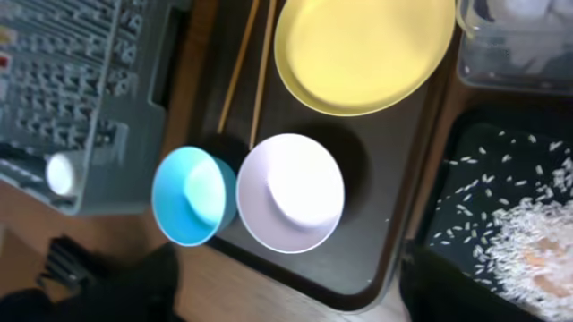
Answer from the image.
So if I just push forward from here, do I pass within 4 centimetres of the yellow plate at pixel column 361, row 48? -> Nope.
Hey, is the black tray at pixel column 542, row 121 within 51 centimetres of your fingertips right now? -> Yep.
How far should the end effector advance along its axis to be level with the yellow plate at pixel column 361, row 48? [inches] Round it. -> Around 10 inches.
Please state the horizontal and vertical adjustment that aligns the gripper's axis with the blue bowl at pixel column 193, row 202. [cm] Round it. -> Left 13 centimetres, then down 15 centimetres.
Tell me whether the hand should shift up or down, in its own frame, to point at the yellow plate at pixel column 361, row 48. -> Up.
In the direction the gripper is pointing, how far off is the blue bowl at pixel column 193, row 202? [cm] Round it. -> Around 27 centimetres.
